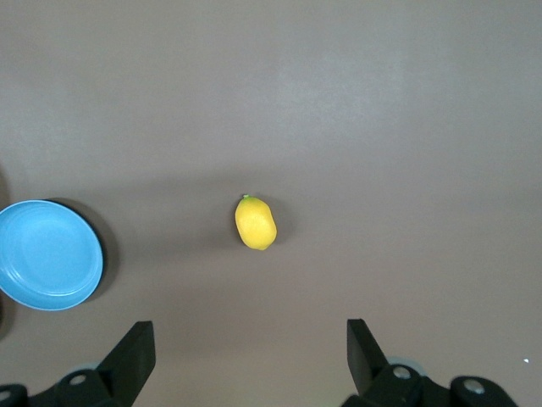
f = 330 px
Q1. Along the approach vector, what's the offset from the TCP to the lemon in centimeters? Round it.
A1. That'd be 34 cm.

